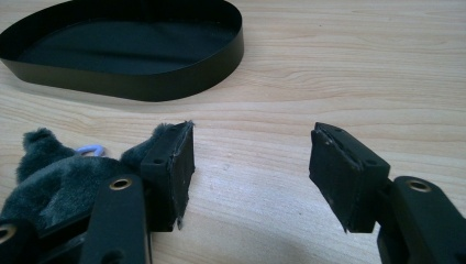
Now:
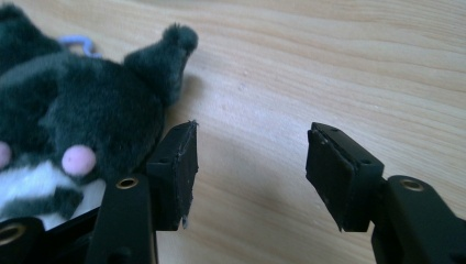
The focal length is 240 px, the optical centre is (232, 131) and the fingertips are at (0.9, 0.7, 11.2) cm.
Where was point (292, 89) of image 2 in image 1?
[273, 163]
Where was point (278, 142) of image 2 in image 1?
[264, 214]
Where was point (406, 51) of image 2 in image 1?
[373, 114]
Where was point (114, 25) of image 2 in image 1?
[122, 133]
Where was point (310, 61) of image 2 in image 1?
[287, 136]
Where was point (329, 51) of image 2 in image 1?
[302, 125]
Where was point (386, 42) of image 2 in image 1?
[353, 110]
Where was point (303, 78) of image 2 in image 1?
[282, 151]
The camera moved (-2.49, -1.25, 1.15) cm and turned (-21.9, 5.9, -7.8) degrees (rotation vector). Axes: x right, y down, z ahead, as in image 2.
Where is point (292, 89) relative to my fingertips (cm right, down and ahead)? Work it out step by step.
In image 1: (273, 163)
Lens distortion: small
Without the rotation = (273, 163) rotated by (21.9, -5.9, 7.8) degrees = (250, 74)
Disparity in x = 250 - 292 = -42 px
Pixels from centre = 250 - 232 = 18 px
Depth = (focal length * move right - pixels from centre * move ahead) / disparity = (240 * (-2.49) - 18 * 1.15) / (-42) = (-597.6 - 20.7) / (-42) = -618.3 / (-42) = 14.7 cm
Right of the camera = (x - centre x) * depth / focal length = (292 - 232) * 14.7 / 240 = 3.7 cm
Down from the camera = (y - centre y) * depth / focal length = (89 - 131) * 14.7 / 240 = -2.6 cm
Offset = (right, down, depth) - fingertips = (3.7, -2.6, 14.7) - (0.9, 0.7, 11.2) = (2.8, -3.3, 3.5) cm
Is that point where the fingertips would close? no
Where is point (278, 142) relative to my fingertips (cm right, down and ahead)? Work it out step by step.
In image 1: (264, 214)
Lens distortion: small
Without the rotation = (264, 214) rotated by (21.9, -5.9, 7.8) degrees = (233, 121)
Disparity in x = 233 - 278 = -45 px
Pixels from centre = 233 - 232 = 1 px
Depth = (focal length * move right - pixels from centre * move ahead) / disparity = (240 * (-2.49) - 1 * 1.15) / (-45) = (-597.6 - 1.15) / (-45) = -598.75 / (-45) = 13.3 cm
Right of the camera = (x - centre x) * depth / focal length = (278 - 232) * 13.3 / 240 = 2.5 cm
Down from the camera = (y - centre y) * depth / focal length = (142 - 131) * 13.3 / 240 = 0.6 cm
Offset = (right, down, depth) - fingertips = (2.5, 0.6, 13.3) - (0.9, 0.7, 11.2) = (1.6, -0.1, 2.1) cm
Is that point where the fingertips would close? no
